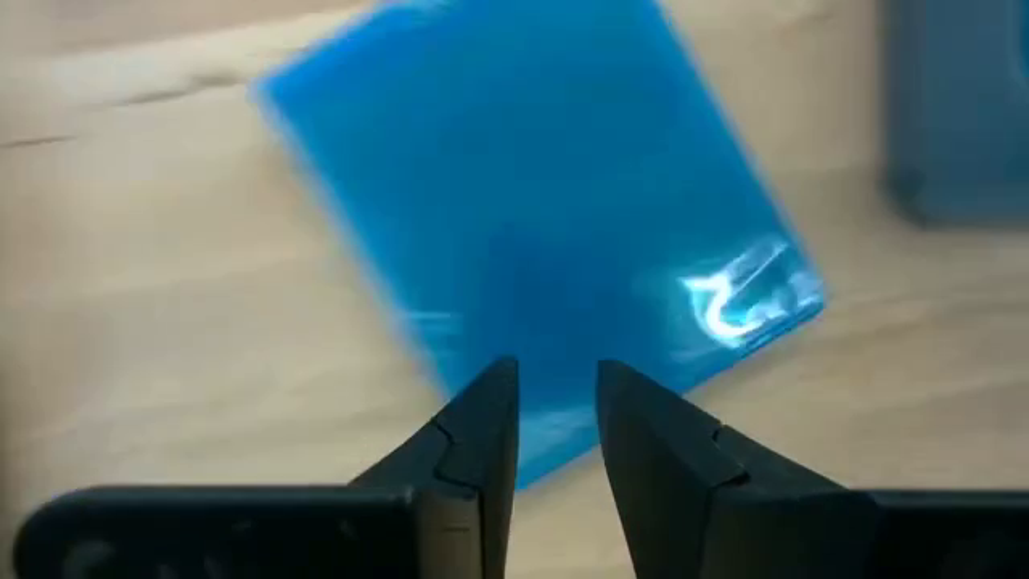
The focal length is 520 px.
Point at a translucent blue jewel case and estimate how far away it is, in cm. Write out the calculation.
Location: (531, 193)
Edges: (382, 290), (711, 95)
Size in pixels = √((711 - 382)² + (290 - 95)²) = 382 px
Real size ≈ 14.3 cm
Depth = focal length × real size / size in pixels = 520 × 14.3 / 382 = 19.5 cm
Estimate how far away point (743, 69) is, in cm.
19.3
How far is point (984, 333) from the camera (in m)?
0.197
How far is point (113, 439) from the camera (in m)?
0.201
